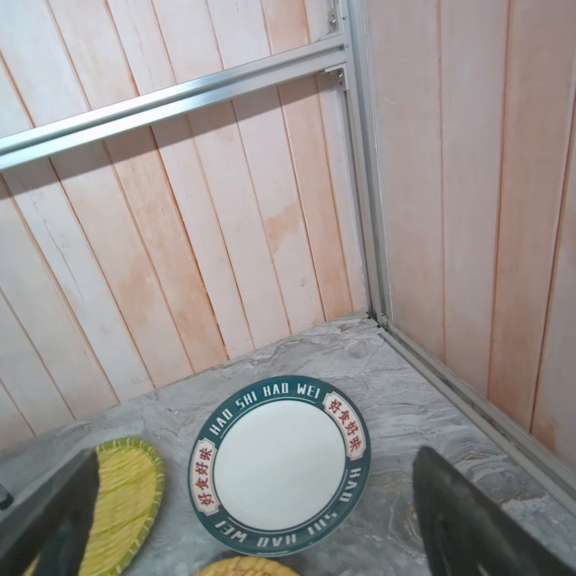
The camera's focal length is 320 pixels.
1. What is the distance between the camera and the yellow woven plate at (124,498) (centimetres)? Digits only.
38.1
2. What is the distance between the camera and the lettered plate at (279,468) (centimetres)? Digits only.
36.9
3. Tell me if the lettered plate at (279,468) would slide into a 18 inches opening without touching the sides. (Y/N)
Y.
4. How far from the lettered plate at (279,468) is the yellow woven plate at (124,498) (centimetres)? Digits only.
18.7
